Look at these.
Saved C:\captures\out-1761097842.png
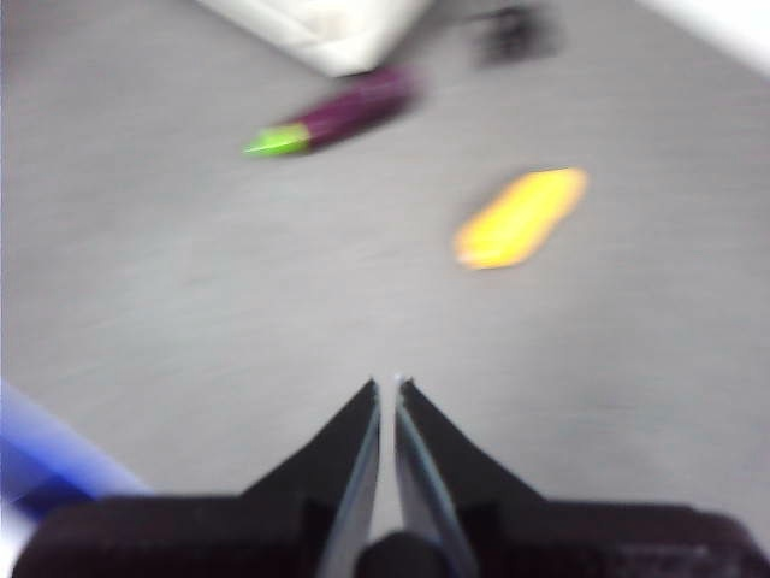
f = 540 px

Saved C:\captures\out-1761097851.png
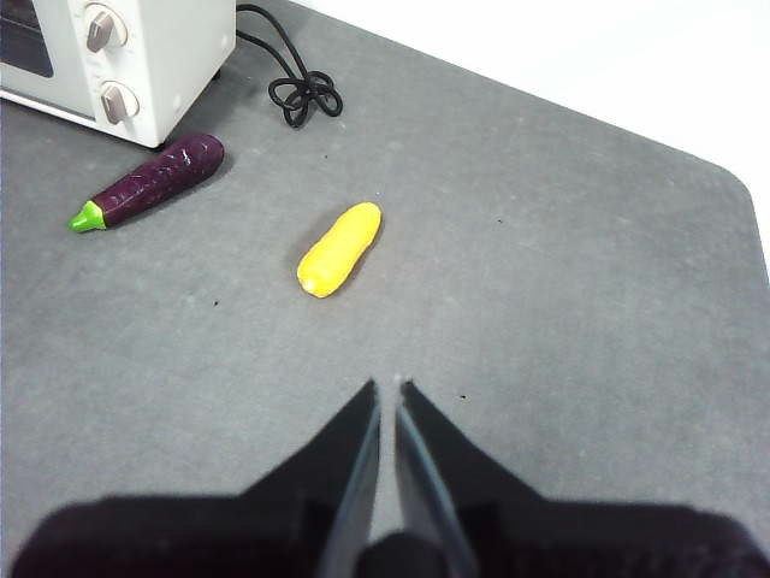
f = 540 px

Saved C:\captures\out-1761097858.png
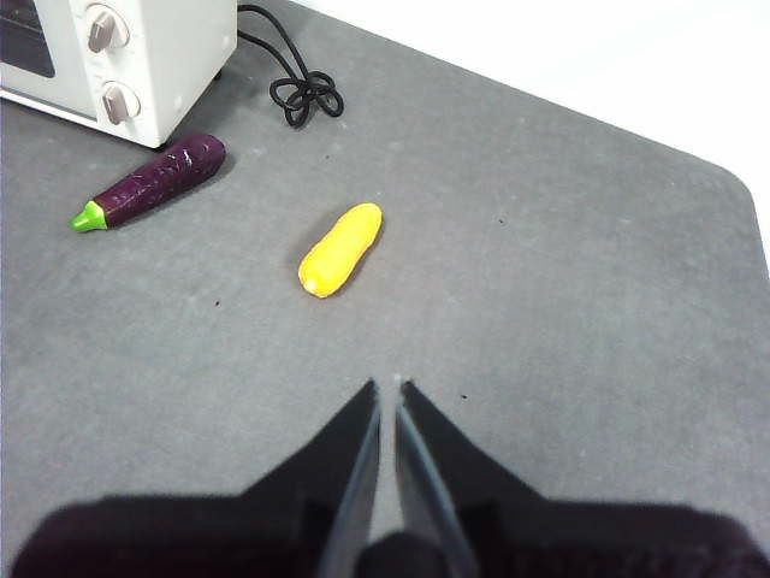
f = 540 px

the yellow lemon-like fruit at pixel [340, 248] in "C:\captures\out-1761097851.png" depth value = 52 cm
